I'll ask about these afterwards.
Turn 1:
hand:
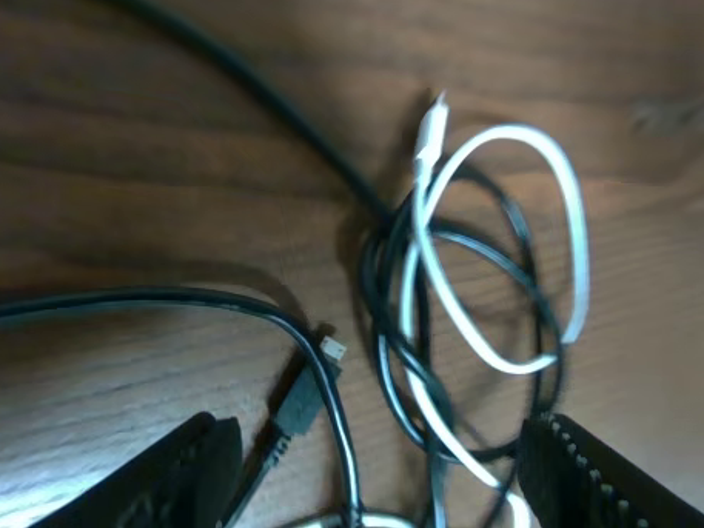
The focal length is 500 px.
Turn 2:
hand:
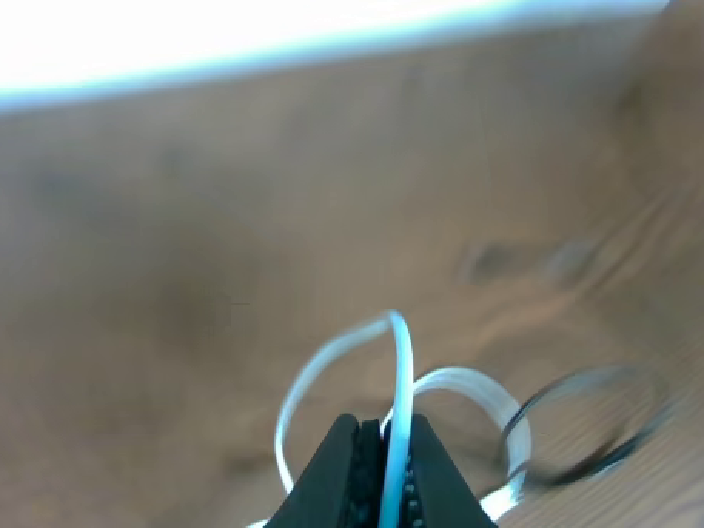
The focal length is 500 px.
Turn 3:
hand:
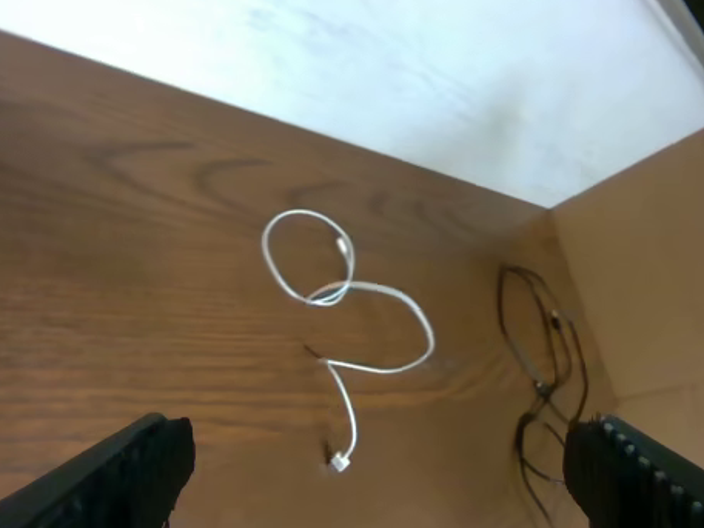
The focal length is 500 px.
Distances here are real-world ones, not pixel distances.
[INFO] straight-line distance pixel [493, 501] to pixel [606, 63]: 570 millimeters
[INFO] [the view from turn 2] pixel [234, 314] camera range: 371 millimeters
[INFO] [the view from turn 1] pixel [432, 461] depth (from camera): 162 millimeters
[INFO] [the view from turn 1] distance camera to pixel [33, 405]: 112 millimeters
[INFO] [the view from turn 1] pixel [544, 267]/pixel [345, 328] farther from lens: Pixel [544, 267]
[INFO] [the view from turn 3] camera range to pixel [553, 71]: 622 millimeters
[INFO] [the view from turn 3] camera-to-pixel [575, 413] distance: 797 millimeters
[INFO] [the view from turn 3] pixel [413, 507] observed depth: 505 millimeters
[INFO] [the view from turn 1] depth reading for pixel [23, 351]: 111 millimeters
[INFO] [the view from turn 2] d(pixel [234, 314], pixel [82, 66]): 249 millimeters
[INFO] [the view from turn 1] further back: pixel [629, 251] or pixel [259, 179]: Pixel [629, 251]
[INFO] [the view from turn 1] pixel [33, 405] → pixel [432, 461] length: 113 millimeters
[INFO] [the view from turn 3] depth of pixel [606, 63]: 630 millimeters
